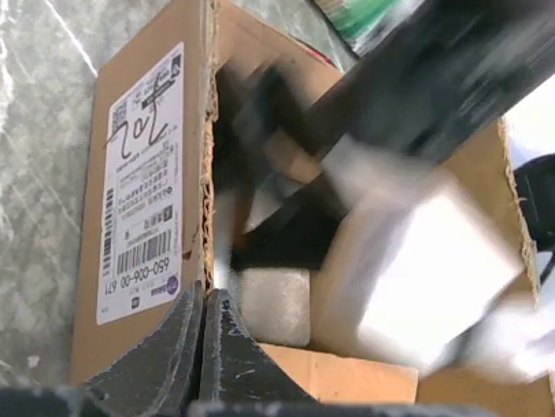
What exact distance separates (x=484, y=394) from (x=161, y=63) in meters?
0.235

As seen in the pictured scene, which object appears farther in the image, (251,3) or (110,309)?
(251,3)

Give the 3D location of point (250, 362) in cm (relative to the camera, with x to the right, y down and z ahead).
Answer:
(-0.5, 2.6, 9.0)

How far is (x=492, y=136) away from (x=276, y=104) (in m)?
0.134

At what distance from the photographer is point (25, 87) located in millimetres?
316

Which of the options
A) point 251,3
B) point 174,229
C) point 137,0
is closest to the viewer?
point 174,229

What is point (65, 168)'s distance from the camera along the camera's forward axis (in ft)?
1.044

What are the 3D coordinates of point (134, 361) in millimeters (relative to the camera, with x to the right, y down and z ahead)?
(-24, 26, 88)

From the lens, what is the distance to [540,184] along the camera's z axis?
0.550 meters

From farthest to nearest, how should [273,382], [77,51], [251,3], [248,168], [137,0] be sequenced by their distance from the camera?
[251,3] > [137,0] > [77,51] > [248,168] > [273,382]

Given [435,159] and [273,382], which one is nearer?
[273,382]

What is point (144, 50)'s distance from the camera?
27.5 cm

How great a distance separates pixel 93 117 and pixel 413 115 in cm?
19.3

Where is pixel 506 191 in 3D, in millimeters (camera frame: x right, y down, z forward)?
(123, -9, 301)

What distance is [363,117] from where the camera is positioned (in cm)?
22.0

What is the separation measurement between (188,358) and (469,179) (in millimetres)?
261

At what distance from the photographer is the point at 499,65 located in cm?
20.1

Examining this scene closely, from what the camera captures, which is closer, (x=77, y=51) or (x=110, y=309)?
(x=110, y=309)

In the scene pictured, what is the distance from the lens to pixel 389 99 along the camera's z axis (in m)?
0.214

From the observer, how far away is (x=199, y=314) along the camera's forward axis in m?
0.119

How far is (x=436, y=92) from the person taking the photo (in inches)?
8.25

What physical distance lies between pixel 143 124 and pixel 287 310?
0.445 ft
